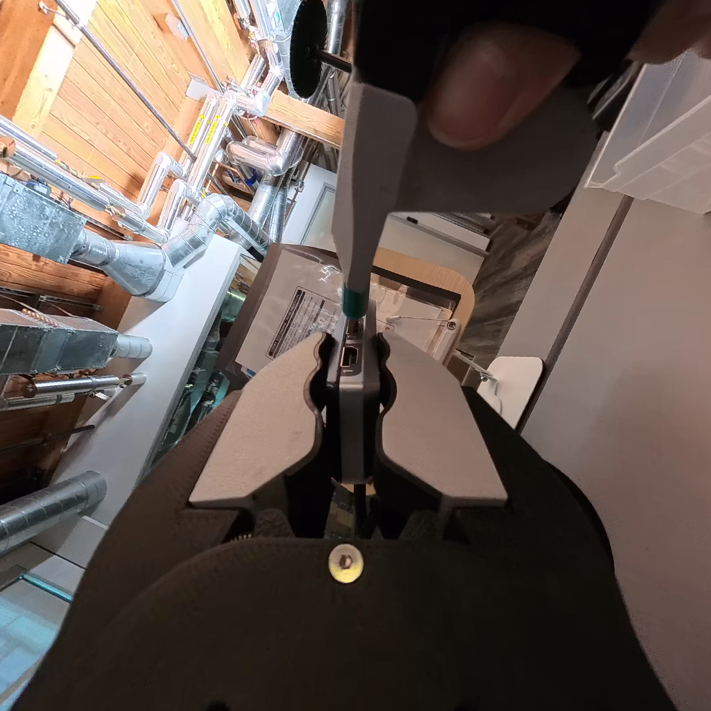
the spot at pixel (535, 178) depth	0.07 meters
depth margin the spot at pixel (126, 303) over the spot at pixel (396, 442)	2.75 meters
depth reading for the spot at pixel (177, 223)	2.73 meters
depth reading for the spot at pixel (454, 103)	0.06 meters
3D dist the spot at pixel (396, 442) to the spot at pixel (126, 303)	3.55 meters
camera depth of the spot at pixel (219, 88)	2.69 meters
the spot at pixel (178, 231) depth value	2.69 meters
